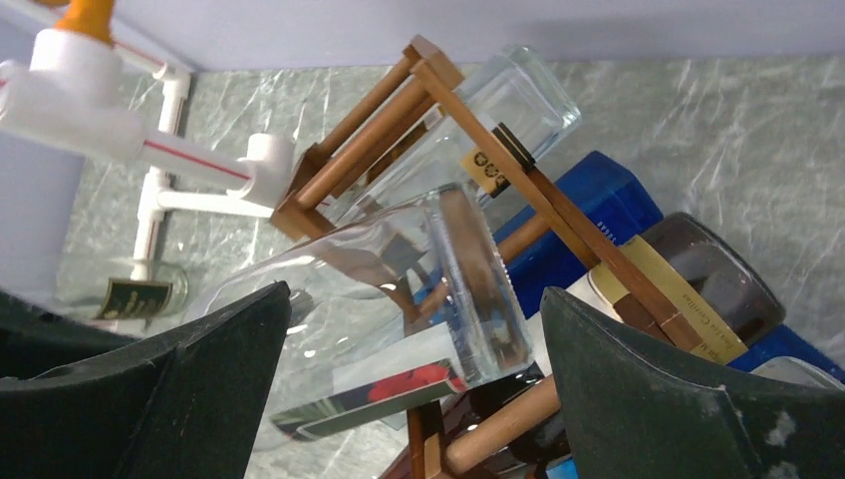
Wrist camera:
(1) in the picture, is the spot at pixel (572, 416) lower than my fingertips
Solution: yes
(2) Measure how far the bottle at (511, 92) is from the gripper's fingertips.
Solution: 16.4 centimetres
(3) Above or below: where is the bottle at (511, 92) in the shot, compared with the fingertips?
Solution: above
